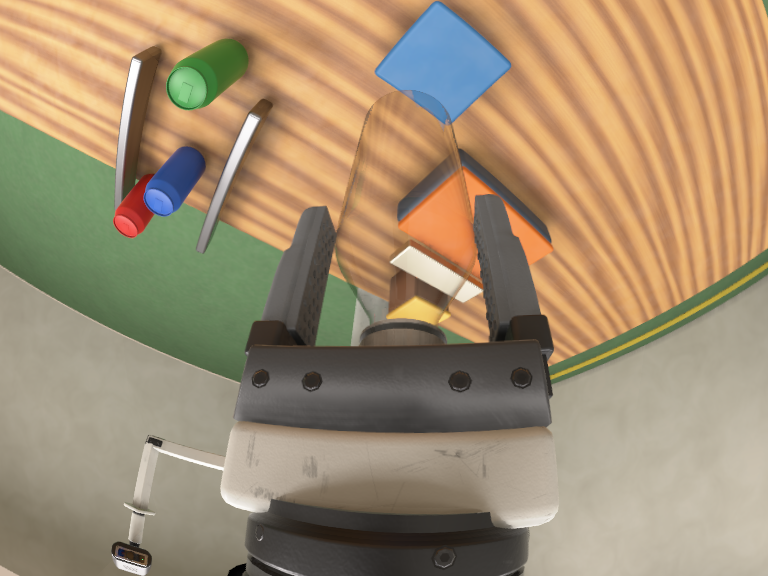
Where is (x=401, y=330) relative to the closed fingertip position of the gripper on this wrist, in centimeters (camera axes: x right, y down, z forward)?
(-0.2, 4.1, -2.8)

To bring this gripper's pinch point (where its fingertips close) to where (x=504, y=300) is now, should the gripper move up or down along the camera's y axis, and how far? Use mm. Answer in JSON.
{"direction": "down", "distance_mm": 32}

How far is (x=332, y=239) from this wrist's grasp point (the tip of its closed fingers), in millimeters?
29

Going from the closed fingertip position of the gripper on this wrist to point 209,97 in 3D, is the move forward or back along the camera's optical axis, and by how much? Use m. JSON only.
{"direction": "forward", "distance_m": 0.165}

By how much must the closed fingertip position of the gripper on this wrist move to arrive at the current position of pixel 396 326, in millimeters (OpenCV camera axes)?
(-3, 40, -25)

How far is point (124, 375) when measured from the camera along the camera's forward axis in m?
2.940

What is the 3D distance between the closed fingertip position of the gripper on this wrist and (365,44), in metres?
0.348

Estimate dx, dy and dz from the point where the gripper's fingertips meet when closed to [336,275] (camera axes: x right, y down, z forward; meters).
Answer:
(-0.109, 0.001, 0.587)

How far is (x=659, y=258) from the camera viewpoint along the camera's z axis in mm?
586

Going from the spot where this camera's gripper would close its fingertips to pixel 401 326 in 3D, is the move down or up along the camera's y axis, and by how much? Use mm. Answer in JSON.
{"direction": "down", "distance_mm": 40}

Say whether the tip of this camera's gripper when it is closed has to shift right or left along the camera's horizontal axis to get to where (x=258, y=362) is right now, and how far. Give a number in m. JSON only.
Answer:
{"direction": "left", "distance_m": 0.037}

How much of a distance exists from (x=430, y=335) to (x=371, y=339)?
0.71 inches

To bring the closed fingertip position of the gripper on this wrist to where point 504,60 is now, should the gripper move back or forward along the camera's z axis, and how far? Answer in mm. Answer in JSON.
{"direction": "forward", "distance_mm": 148}

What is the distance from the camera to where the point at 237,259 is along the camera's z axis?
74.80 inches

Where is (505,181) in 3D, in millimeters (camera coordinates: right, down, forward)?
(195, -171, 493)

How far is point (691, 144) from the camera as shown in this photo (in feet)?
1.182

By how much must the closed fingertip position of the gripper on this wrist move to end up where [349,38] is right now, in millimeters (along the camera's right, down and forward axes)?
(-50, -281, 205)

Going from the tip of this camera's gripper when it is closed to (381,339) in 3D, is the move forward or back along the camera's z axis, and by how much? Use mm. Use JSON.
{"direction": "back", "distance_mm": 28}
